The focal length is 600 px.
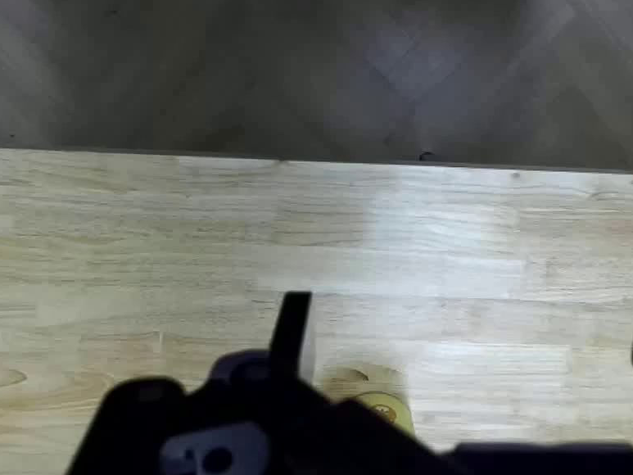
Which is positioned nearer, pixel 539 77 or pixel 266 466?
pixel 266 466

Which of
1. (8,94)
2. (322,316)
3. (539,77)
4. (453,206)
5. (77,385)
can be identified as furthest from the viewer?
(8,94)

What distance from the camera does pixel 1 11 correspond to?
140.9cm

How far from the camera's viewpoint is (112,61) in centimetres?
141.7

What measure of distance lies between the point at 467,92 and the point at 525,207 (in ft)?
2.784

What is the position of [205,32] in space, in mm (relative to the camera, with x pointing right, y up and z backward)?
(-248, 462, -1383)

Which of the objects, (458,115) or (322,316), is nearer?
(322,316)

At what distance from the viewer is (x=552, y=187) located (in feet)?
1.909

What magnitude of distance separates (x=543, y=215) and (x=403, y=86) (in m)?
0.852

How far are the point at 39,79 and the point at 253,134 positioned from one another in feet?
1.640

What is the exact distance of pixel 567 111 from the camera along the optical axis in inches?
53.62

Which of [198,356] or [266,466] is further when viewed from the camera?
[198,356]

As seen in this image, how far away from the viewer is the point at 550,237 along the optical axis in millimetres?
597

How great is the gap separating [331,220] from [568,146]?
99.4 centimetres

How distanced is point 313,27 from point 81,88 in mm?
554

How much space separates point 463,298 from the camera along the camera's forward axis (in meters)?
0.623

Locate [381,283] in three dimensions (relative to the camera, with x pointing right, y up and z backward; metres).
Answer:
(0.068, -0.048, -0.623)

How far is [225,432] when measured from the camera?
0.112 m

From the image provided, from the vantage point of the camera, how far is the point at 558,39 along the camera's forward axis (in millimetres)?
1318

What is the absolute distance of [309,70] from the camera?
1.386m

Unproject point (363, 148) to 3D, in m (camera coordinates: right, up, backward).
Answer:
(0.115, 0.212, -1.427)

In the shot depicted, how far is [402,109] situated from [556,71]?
0.361m

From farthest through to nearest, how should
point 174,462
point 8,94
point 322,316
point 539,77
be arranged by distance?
point 8,94 > point 539,77 > point 322,316 > point 174,462
